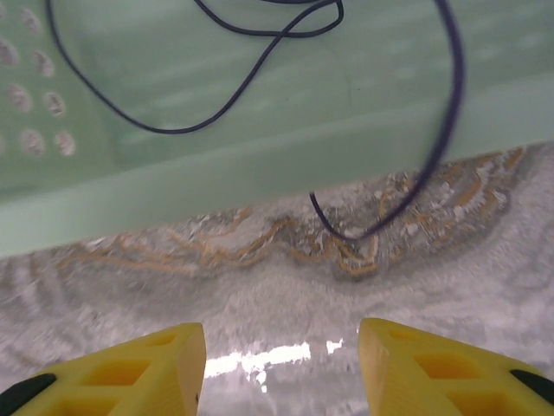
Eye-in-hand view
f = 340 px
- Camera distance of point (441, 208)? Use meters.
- 0.141 m from the camera.
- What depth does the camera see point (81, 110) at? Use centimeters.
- The camera is 13.9 cm from point (81, 110).
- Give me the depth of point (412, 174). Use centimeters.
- It's roughly 14.0 cm from the lens.
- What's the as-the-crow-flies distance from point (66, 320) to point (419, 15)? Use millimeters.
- Looks like 207 mm.
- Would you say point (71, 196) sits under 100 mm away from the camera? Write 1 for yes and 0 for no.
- 1
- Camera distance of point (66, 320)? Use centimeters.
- Its depth is about 16.5 cm.
